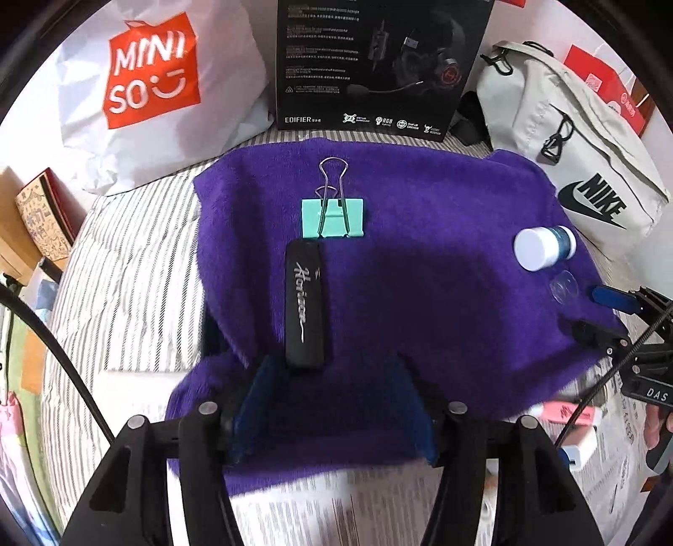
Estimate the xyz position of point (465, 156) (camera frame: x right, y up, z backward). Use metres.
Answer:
(0.125, 0.128, -0.196)

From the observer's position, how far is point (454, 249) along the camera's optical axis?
0.18 metres

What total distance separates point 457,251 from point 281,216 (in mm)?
134

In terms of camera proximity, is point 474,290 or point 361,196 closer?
point 474,290

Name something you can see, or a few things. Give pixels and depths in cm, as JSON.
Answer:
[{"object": "green binder clip", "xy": [333, 217], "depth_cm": 16.7}, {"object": "purple towel", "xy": [421, 219], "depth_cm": 19.1}, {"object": "black case", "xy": [304, 305], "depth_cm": 13.9}]

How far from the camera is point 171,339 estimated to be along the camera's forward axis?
0.14 m

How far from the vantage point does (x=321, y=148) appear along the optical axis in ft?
0.58

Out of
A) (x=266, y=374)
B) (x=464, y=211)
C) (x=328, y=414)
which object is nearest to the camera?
(x=266, y=374)

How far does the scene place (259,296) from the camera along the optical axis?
14.4 cm

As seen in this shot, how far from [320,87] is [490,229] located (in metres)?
0.22

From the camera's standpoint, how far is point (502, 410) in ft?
0.41

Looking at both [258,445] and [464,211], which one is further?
[464,211]

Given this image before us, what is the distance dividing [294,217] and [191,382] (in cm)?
13.1

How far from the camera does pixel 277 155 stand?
0.17 meters

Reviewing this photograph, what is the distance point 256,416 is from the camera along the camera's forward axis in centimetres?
8.4

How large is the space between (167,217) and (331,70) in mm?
210

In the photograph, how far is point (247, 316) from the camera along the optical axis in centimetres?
12.5

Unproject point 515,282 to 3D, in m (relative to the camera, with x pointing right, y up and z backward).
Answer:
(0.150, 0.008, -0.173)
